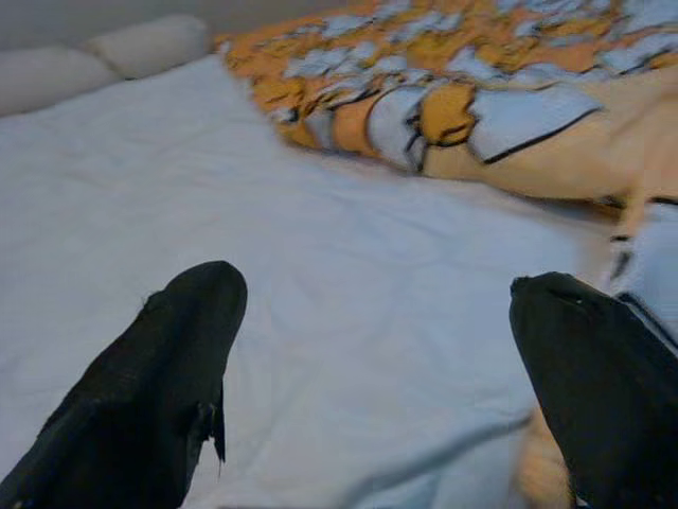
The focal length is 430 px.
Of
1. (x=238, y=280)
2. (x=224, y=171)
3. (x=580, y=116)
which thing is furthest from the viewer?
(x=224, y=171)

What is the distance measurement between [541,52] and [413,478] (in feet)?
2.077

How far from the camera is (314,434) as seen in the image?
0.256m

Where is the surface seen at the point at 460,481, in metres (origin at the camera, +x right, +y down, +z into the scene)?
(0.066, 0.126, 0.241)

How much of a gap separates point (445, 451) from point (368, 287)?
134 millimetres

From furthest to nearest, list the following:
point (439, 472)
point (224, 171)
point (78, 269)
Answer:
point (224, 171) → point (78, 269) → point (439, 472)

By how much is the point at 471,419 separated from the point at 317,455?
9.1cm

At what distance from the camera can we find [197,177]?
544mm

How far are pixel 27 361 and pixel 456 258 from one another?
1.141 feet

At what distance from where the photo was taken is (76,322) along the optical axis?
366 mm

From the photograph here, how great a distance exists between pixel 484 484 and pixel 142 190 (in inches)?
19.52

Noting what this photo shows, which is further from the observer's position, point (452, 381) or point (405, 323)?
point (405, 323)

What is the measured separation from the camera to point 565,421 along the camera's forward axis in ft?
0.264

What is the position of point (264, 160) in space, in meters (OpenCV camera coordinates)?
(-0.097, -0.119, 0.545)

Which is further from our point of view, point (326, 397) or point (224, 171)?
point (224, 171)

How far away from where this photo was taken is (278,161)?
21.06 inches

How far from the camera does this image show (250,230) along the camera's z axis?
0.429m

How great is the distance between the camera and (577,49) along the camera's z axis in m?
0.616

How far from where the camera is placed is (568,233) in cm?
33.9

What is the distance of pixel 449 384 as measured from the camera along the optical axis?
26.5cm

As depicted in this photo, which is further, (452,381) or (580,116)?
(580,116)

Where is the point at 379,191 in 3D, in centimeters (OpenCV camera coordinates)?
(3.9, -6.4, 43.7)

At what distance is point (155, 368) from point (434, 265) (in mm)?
299
